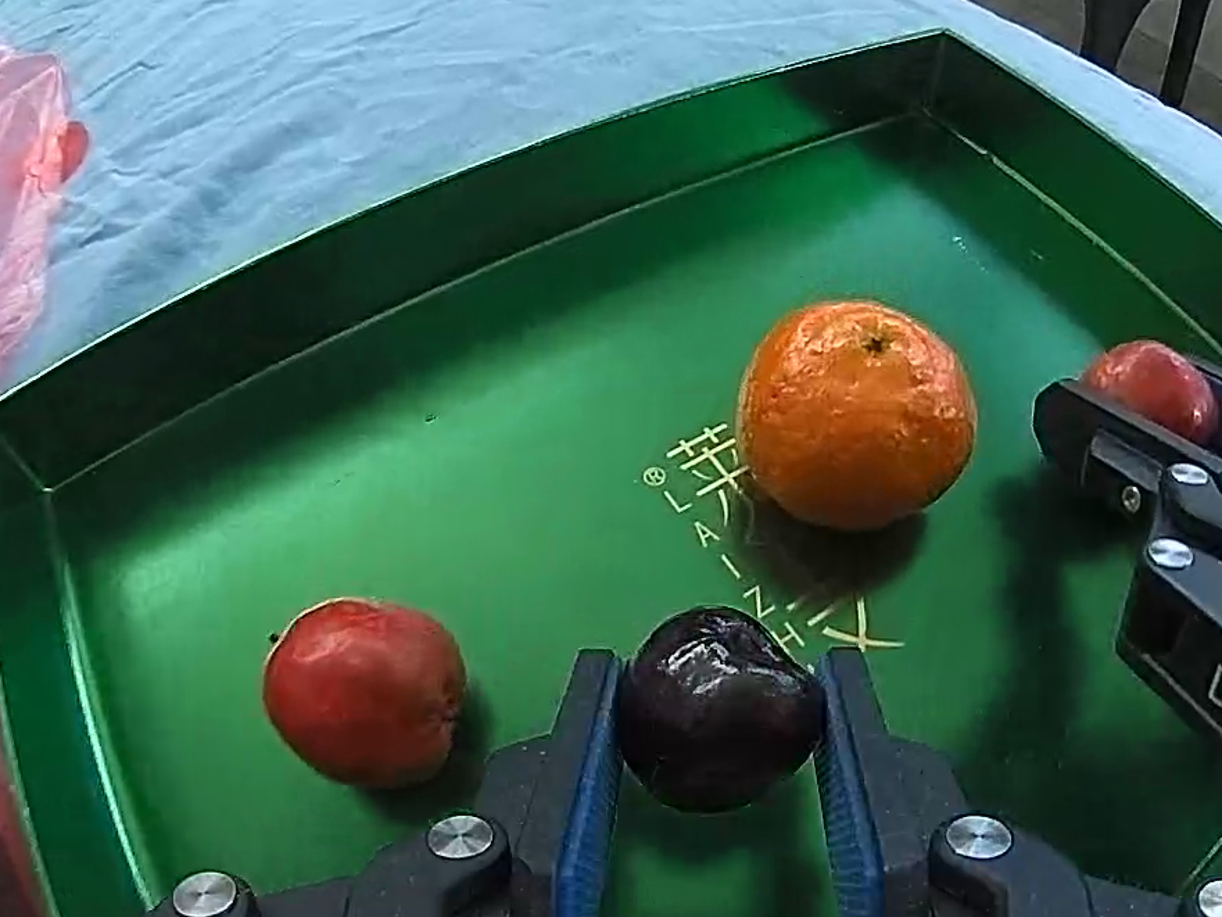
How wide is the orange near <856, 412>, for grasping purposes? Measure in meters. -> 0.045
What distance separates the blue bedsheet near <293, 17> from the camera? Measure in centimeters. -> 30.1
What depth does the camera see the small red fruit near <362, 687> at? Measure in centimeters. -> 11.9
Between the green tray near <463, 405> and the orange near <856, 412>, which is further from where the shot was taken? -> green tray
